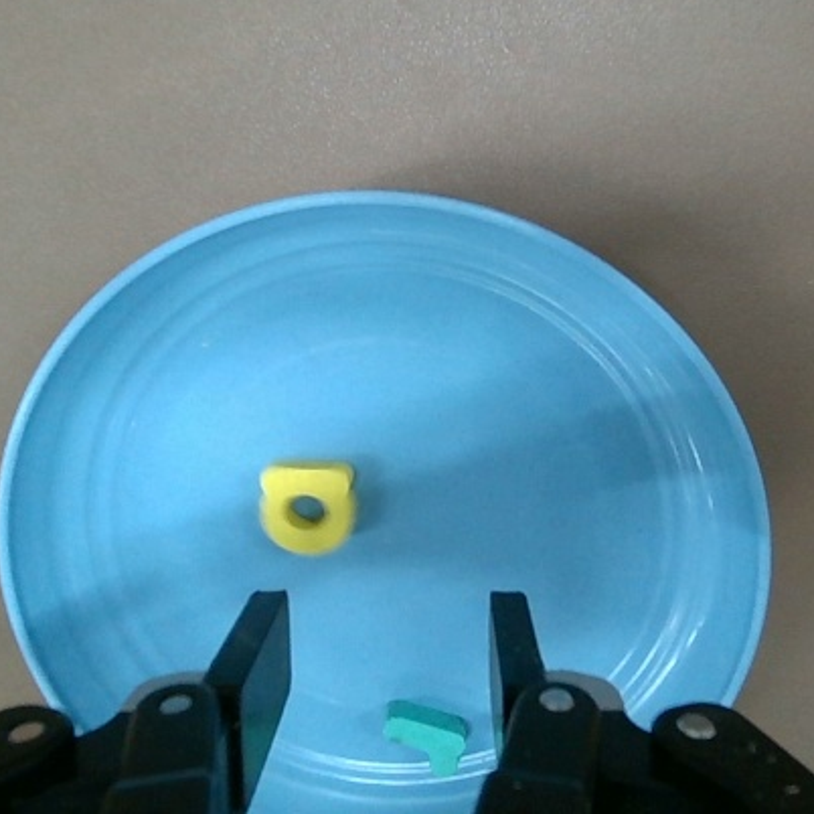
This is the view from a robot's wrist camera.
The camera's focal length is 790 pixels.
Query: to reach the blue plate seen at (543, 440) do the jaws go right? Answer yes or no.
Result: Yes.
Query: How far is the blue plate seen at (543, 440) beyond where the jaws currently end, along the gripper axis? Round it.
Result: 0.05 meters.
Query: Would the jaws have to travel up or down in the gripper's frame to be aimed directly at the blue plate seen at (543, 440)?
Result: Up.
